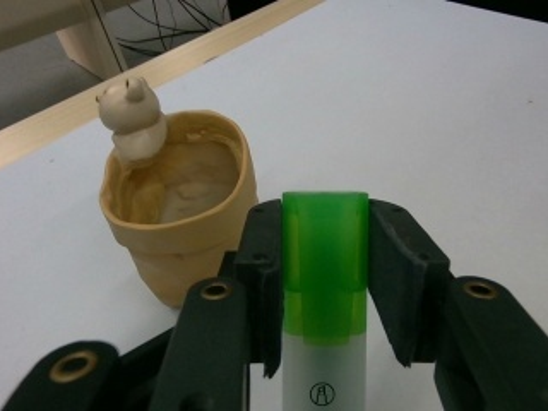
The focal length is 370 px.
Prompt: How far back from the lens is the surface at (273, 108), in cm?
Response: 33.5 cm

Prompt: How far back from the lens is the surface at (48, 100), in cm?
Response: 178.2 cm

Prompt: How far back from the lens is the surface at (303, 331), in cm?
Response: 9.1 cm

Prompt: How far back from the lens is the surface at (406, 391), in cm?
Response: 17.0 cm

Prompt: How far back from the lens is the surface at (250, 24), in cm?
Response: 50.5 cm

Prompt: How far back from the lens is the surface at (21, 220), in cm?
Response: 26.3 cm

